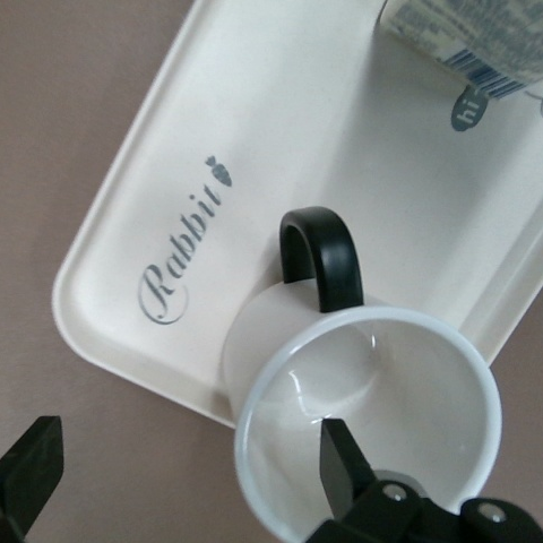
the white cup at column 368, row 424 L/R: right
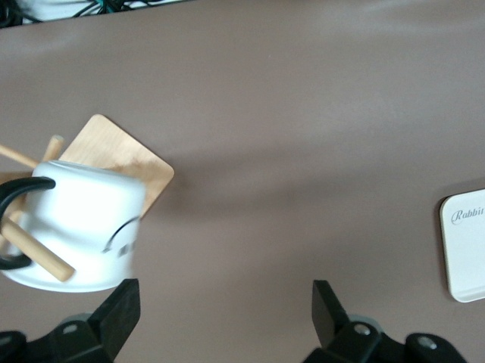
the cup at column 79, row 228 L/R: left
